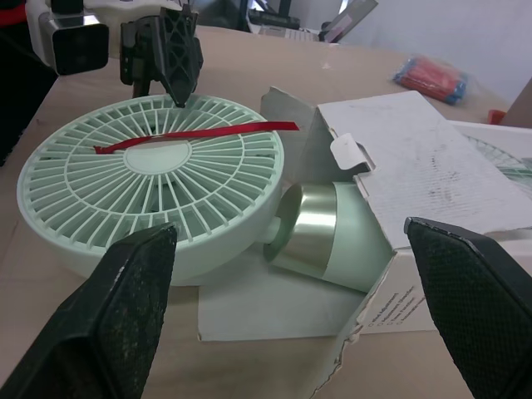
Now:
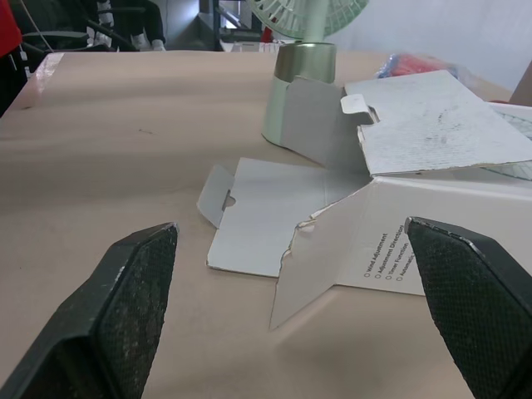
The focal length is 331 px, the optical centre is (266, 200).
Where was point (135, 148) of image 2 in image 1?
hidden
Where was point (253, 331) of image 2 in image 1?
hidden
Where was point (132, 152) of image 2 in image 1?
hidden
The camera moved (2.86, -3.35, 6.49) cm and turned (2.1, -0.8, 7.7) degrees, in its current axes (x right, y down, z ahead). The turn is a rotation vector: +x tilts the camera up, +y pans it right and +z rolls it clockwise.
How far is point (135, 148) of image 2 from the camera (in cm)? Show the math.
In image 1: hidden, so can't triangulate
Depth ≈ 32.4 cm
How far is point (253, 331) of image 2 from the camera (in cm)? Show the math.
In image 1: hidden, so can't triangulate
Depth ≈ 18.1 cm
